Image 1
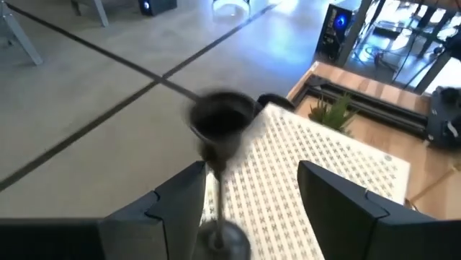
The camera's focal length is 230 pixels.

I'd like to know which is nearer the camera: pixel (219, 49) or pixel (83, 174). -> Pixel (83, 174)
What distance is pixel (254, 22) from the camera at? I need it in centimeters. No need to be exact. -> 274 centimetres
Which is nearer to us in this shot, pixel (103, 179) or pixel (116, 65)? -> Pixel (103, 179)
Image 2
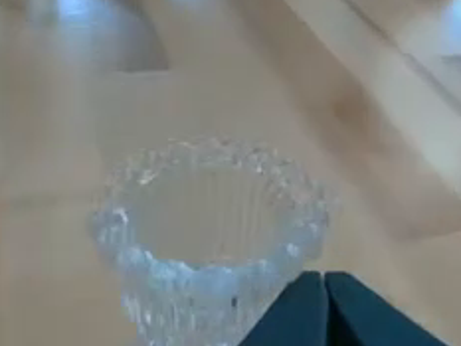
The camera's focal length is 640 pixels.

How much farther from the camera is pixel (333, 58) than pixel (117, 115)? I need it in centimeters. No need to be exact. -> 6 centimetres
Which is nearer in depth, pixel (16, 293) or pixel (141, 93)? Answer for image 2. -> Pixel (16, 293)
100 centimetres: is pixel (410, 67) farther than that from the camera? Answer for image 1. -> Yep
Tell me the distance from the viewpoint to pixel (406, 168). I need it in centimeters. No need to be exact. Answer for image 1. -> 32 centimetres
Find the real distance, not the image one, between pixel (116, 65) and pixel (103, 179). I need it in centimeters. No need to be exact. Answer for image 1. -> 122 centimetres
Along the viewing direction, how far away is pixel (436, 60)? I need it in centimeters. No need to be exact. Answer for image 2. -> 36 centimetres
